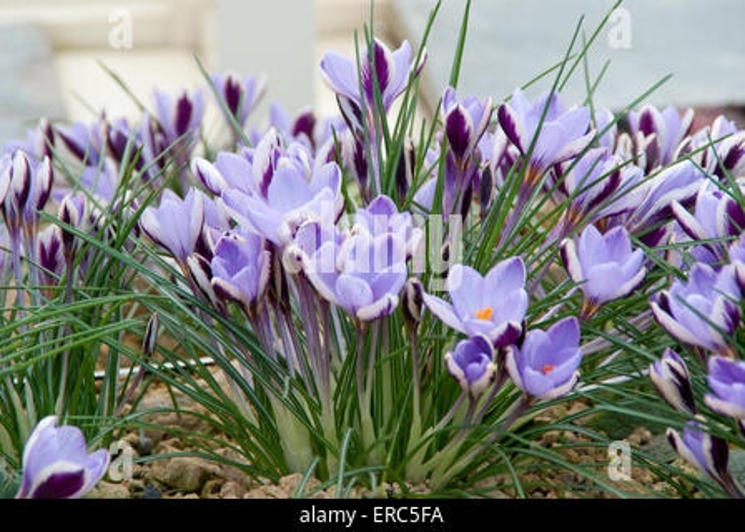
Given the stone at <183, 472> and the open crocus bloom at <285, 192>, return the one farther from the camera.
the stone
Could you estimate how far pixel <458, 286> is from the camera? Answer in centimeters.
44.4 centimeters
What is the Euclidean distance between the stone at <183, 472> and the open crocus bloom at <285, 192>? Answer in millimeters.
127 millimeters
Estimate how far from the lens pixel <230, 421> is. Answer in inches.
19.9 inches
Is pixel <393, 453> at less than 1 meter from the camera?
yes
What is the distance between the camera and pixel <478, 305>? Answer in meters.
0.448 meters
